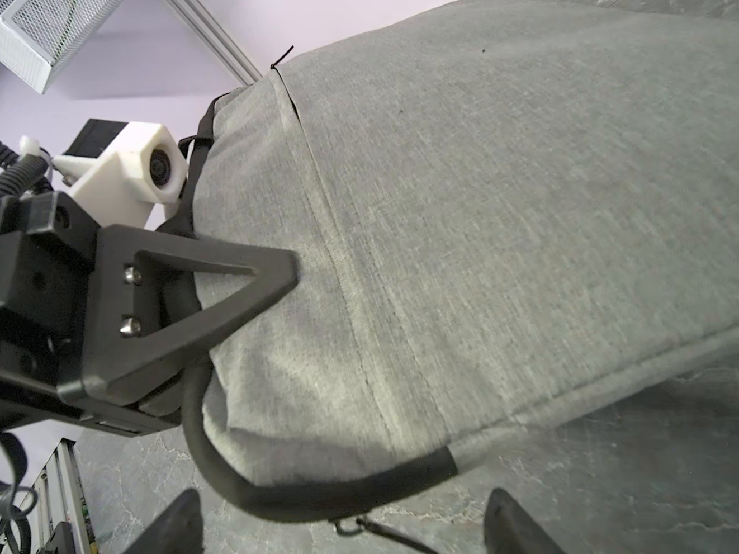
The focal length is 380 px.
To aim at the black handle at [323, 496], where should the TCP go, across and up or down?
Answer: left: 0.4cm, up: 0.0cm
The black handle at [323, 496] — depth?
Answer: ~9.9cm
